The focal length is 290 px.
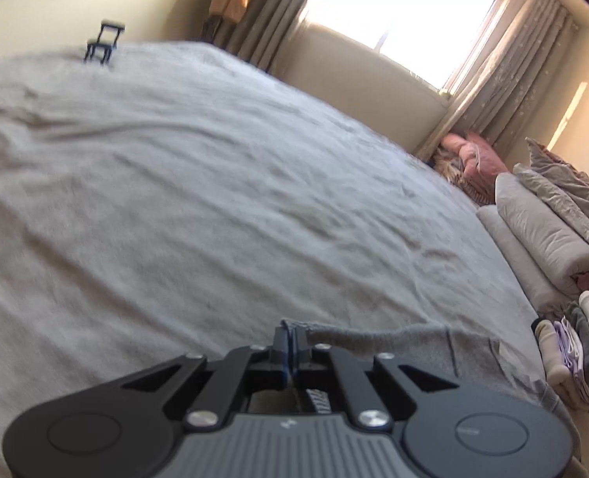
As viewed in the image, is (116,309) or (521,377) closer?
(116,309)

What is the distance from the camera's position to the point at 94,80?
36.4cm

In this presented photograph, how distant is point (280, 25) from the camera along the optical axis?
1705mm

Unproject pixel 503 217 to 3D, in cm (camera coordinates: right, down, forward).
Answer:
(72.4, -9.2, 82.4)

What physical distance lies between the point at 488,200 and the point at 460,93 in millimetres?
949

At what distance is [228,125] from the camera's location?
416 millimetres

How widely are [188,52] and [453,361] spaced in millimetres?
1189

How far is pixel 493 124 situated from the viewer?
70.11 inches

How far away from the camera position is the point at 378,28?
178.5 cm

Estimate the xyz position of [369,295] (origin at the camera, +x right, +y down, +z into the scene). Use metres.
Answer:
(0.065, 0.049, 0.246)

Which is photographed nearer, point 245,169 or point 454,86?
point 245,169

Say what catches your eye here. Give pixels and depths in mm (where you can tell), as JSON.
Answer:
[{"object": "small black stand", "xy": [105, 42]}, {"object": "bed", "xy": [213, 185], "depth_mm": 265}]

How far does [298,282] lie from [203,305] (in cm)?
7.9

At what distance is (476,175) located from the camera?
4.685 feet

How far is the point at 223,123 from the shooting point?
417 millimetres

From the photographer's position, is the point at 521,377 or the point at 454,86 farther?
the point at 454,86

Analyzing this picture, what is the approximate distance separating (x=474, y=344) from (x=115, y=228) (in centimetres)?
35.5

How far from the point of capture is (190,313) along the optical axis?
0.153 meters
